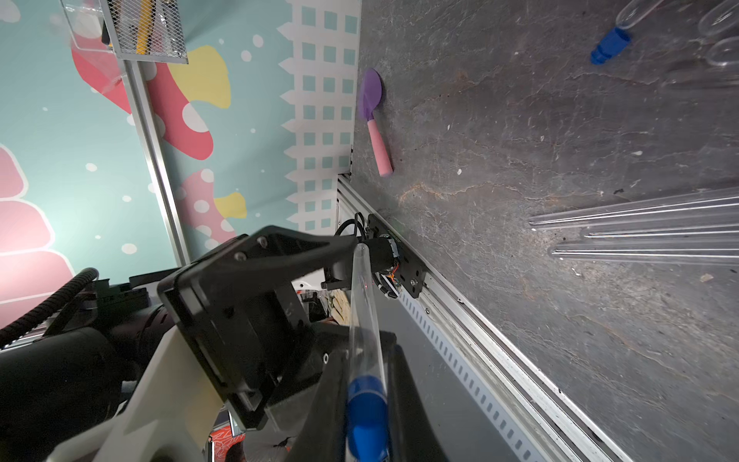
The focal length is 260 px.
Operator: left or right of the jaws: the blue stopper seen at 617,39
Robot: right
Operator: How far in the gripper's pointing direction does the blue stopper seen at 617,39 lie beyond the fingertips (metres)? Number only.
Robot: 0.163
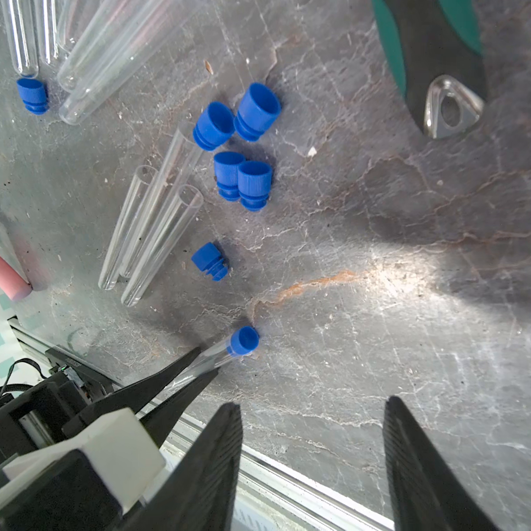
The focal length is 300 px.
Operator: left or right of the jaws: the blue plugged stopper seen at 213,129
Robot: left
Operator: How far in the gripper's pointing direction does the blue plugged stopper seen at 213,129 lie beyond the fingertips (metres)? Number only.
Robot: 0.084
